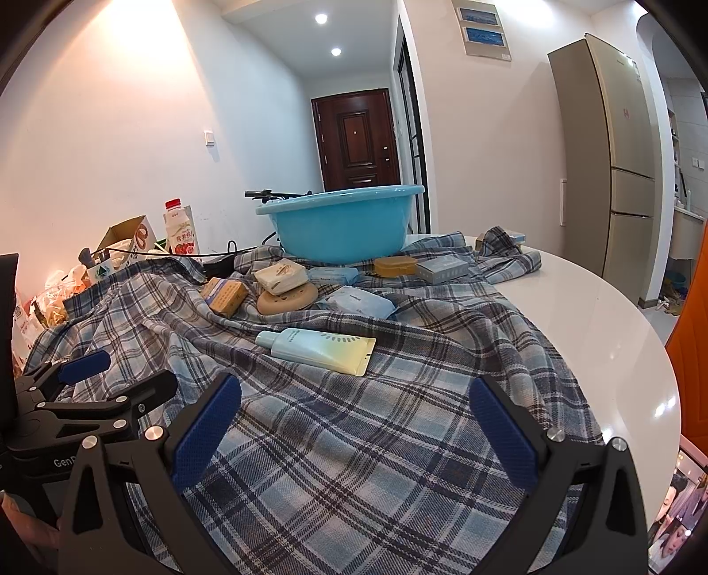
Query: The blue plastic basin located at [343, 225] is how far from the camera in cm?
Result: 37.4 centimeters
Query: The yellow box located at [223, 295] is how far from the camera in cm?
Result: 34.4 centimeters
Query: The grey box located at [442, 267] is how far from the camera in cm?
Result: 34.9 centimeters
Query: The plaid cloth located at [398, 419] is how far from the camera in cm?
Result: 17.1 centimeters
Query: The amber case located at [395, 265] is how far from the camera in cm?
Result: 37.4 centimeters
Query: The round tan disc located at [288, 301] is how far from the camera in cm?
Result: 32.3 centimeters
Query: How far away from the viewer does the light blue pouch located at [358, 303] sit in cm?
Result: 28.9 centimeters
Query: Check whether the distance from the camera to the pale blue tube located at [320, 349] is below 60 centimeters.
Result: yes
